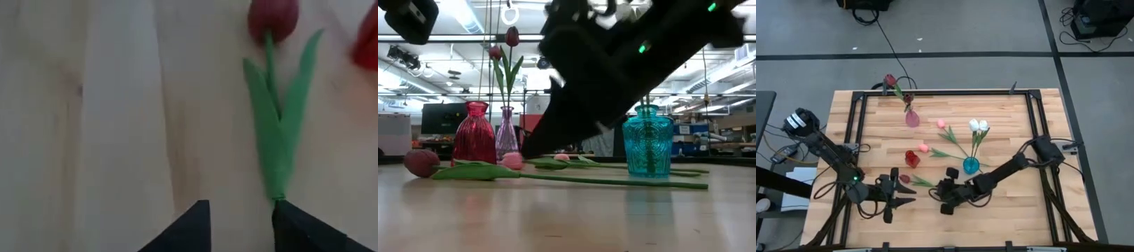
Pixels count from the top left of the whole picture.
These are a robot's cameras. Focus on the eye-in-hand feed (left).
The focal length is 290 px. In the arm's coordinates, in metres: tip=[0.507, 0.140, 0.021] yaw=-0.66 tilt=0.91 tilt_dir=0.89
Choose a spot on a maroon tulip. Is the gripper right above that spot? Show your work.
Maroon tulip: at (273, 19)
Spot straight below the gripper: (238, 233)
Error right in the picture ≈ 0.024 m
Error up in the picture ≈ 0.132 m
Picture right, in the arm's axes = (cos(yaw), sin(yaw)) = (cos(-0.66), sin(-0.66)) = (0.790, -0.613)
Picture up, in the arm's axes = (-sin(yaw), cos(yaw)) = (0.613, 0.790)
Move = error right * picture right + error up * picture up = 0.024 * (0.790, -0.613) + 0.132 * (0.613, 0.790) = (0.100, 0.090) m
Target = tip + move = (0.507, 0.140) + (0.100, 0.090) = (0.607, 0.230) m
Length of the move = sqrt(0.100^2 + 0.090^2) = 0.135 m
Lined up (within 0.02 m)? 0.135 >= 0.02, so no
